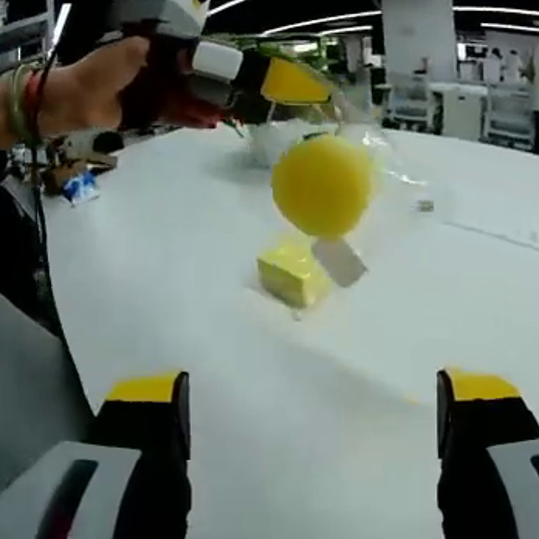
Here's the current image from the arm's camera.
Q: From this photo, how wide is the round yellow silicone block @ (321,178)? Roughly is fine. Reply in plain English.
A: Around 0.07 metres, I'd say.
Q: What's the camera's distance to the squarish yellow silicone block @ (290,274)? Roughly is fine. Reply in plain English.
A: Looks like 0.39 metres.
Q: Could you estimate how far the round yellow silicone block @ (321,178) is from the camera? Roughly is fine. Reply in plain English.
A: Roughly 0.23 metres from the viewpoint.
